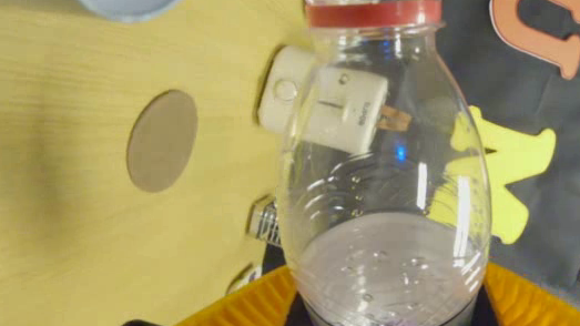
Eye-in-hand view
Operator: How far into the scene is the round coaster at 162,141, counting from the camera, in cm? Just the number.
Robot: 37.3
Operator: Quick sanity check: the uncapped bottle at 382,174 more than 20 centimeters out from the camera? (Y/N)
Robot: N.
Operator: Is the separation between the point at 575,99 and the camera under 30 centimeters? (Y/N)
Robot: N.
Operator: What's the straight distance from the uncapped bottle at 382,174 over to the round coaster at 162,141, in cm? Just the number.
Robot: 33.2
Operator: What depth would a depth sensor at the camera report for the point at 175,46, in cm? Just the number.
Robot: 33.6
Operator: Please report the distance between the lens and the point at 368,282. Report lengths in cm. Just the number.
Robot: 9.1
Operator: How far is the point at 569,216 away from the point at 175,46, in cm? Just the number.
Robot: 100.4
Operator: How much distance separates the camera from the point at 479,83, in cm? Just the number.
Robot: 71.9
